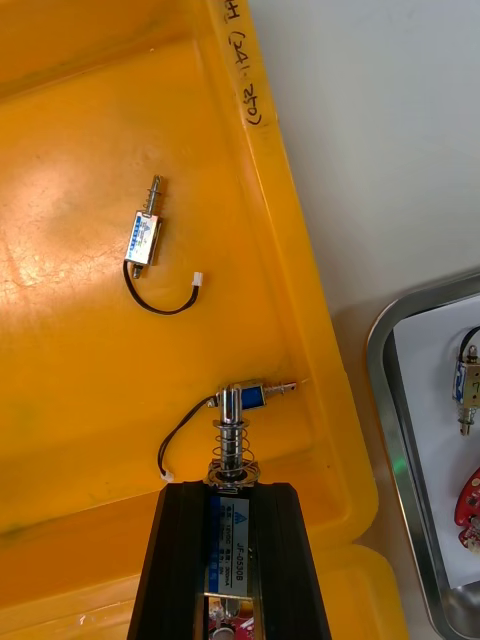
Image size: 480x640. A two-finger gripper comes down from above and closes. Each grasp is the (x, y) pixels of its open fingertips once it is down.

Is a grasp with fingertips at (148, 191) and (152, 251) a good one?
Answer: No

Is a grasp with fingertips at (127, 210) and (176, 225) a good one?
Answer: Yes

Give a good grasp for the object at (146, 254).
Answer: [[121, 214], [179, 228]]

